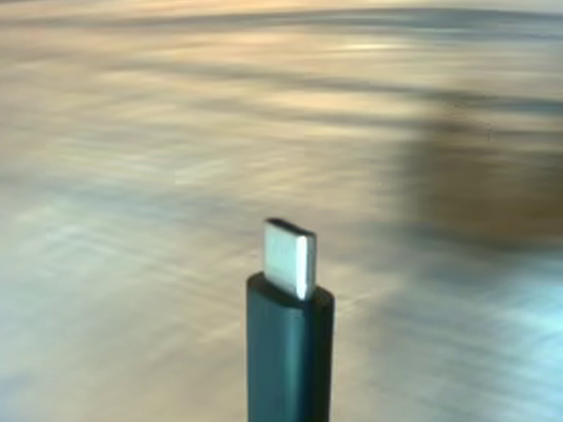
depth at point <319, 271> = 127 mm.
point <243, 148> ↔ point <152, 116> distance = 23 mm.
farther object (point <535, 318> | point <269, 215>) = Point <269, 215>.
